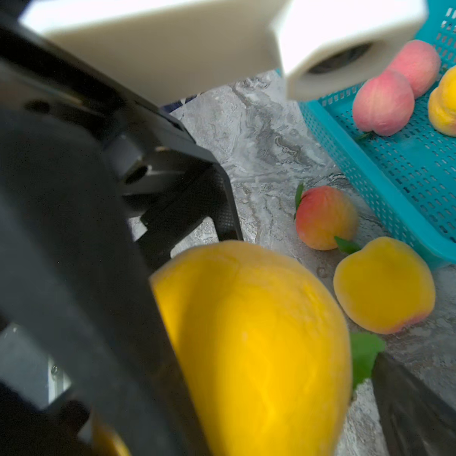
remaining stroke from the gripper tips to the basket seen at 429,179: 248 millimeters
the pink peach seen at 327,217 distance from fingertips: 194 millimeters
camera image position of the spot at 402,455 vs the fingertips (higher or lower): Lower
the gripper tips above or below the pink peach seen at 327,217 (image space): Below
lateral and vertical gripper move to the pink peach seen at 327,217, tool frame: Right 79 millimeters, then down 24 millimeters
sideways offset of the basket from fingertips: Right 223 millimeters
